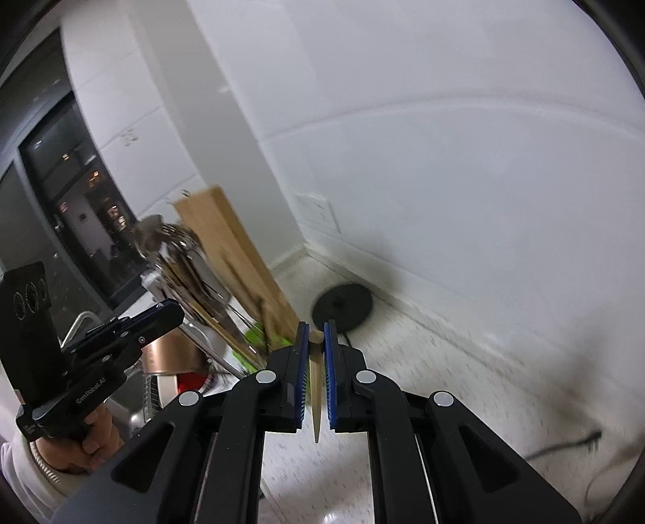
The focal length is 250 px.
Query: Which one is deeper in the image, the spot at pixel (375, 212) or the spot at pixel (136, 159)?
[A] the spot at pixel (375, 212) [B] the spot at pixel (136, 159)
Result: B
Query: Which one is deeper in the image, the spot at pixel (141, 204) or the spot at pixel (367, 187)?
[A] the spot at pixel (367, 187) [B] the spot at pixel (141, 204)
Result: B
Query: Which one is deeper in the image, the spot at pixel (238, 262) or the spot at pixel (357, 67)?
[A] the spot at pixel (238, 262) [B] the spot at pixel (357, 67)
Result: A
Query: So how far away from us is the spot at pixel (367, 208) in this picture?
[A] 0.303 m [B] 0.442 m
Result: B
